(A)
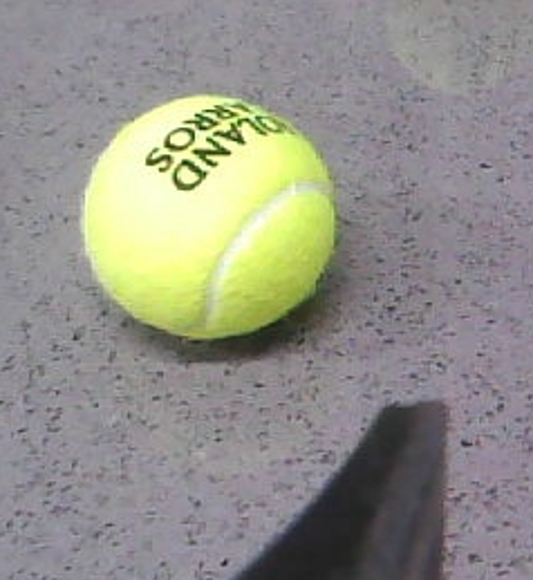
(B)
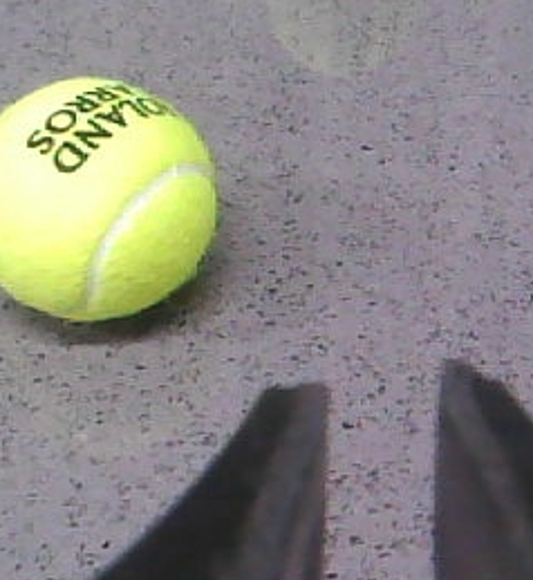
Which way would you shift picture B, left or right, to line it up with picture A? right
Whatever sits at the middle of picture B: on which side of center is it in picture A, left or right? right
